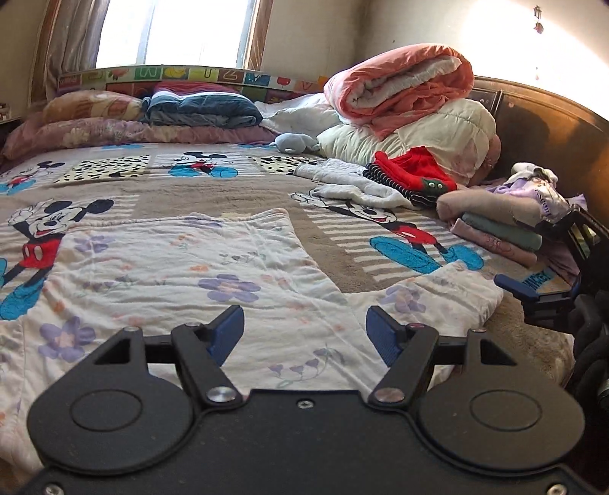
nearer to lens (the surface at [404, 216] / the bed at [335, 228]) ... bed at [335, 228]
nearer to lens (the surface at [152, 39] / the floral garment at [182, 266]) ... floral garment at [182, 266]
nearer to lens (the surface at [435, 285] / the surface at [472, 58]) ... surface at [435, 285]
